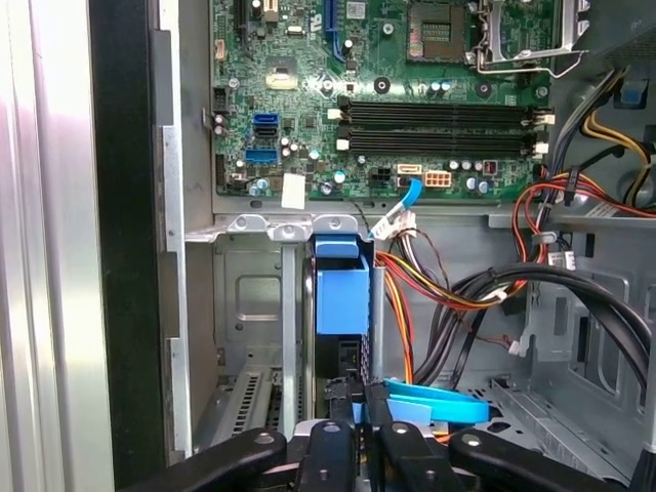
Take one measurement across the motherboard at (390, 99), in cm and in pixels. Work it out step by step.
Real size: about 24.9 cm
Opposite edges: (213, 99), (547, 99)
Size in pixels = 547 - 213 = 334 px
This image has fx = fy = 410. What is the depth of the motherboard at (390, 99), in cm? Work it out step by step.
Depth = focal length * real size / size in pixels = 410 * 24.9 / 334 = 30.6 cm
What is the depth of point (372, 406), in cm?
13.6
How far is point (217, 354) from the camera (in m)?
0.321
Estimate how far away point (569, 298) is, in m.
0.276
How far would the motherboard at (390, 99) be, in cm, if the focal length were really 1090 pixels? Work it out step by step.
Depth = focal length * real size / size in pixels = 1090 * 24.9 / 334 = 81.3 cm
